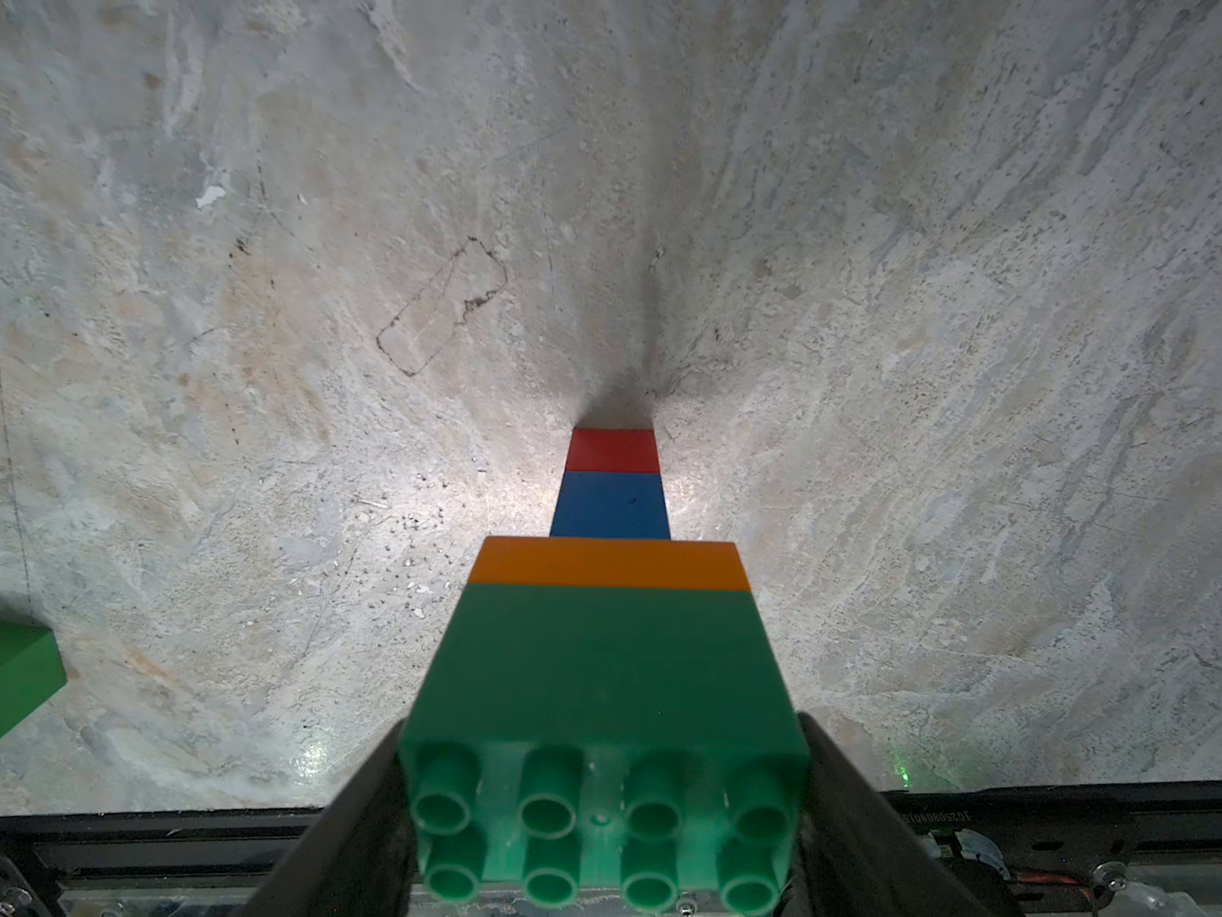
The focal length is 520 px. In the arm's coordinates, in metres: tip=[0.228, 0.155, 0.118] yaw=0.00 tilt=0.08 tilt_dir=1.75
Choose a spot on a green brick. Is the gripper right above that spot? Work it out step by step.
Green brick: at (608, 675)
Going straight down, the gripper lands at: (599, 746)
Gap right in the image ≈ 0.001 m
Gap up in the image ≈ 0.018 m
Image right, in the arm's axes = (cos(yaw), sin(yaw)) = (cos(0.00), sin(0.00)) = (1.000, 0.000)
Image up, in the arm's axes = (-sin(yaw), cos(yaw)) = (0.000, 1.000)
Move = gap right * image right + gap up * image up = 0.001 * (1.000, 0.000) + 0.018 * (0.000, 1.000) = (0.001, 0.018) m
Goal = tip + move = (0.228, 0.155) + (0.001, 0.018) = (0.229, 0.173) m
Length of the move = sqrt(0.001^2 + 0.018^2) = 0.018 m
Lined up (within 0.02 m)? 0.018 < 0.02, so yes
